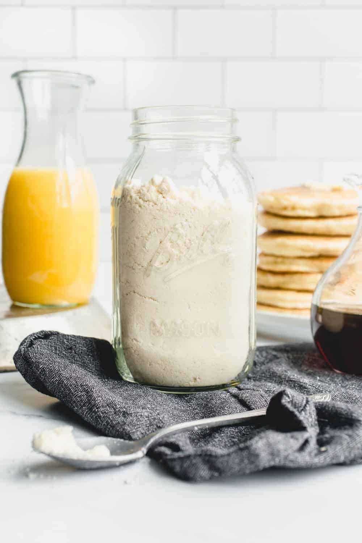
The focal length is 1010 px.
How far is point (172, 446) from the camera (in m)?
0.553
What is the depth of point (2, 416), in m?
0.627
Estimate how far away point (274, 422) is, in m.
0.577
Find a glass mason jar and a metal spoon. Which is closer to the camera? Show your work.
Glass mason jar: pixel (182, 253), depth ≈ 63.2 cm
Metal spoon: pixel (142, 445), depth ≈ 54.5 cm
Comparison: 54.5 < 63.2
Closer to the camera: metal spoon
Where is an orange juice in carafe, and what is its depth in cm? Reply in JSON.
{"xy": [51, 197], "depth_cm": 78.5}
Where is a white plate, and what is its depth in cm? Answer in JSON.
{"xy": [283, 326], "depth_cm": 82.1}
